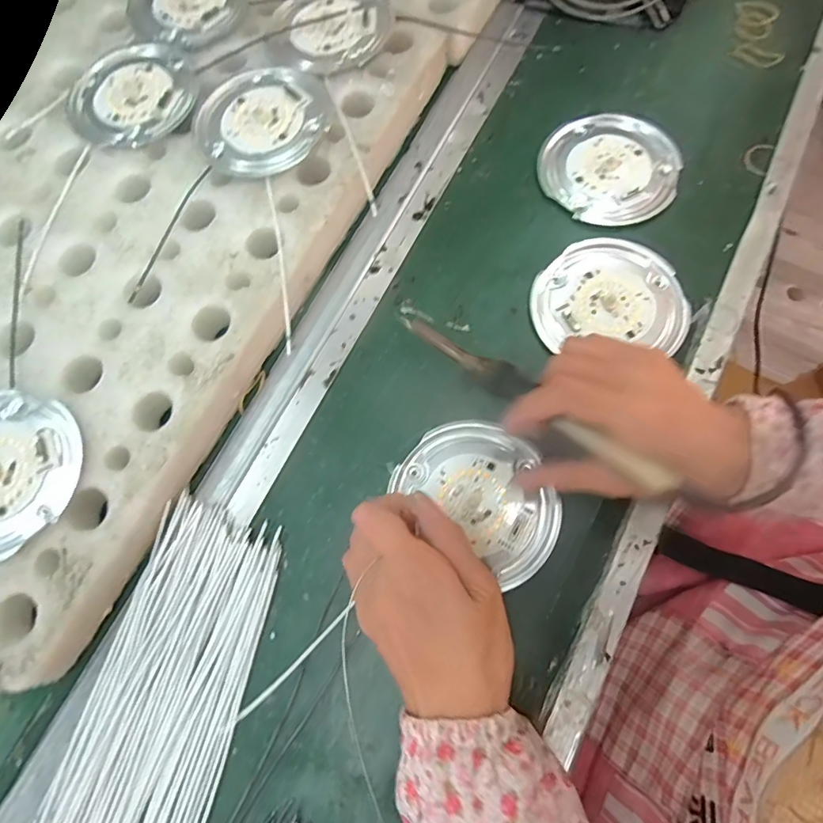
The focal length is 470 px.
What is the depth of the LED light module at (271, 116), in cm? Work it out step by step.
Edge pixels: (193, 120), (332, 120)
Actual span ≈ 10.7 cm
Span in pixels = 332 − 193 = 139 px
Depth = focal length × actual span / span in pixels = 470 × 10.7 / 139 = 36.2 cm
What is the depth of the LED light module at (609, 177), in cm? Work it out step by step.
Edge pixels: (536, 168), (683, 168)
Actual span ≈ 11.7 cm
Span in pixels = 683 − 536 = 147 px
Depth = focal length × actual span / span in pixels = 470 × 11.7 / 147 = 37.4 cm
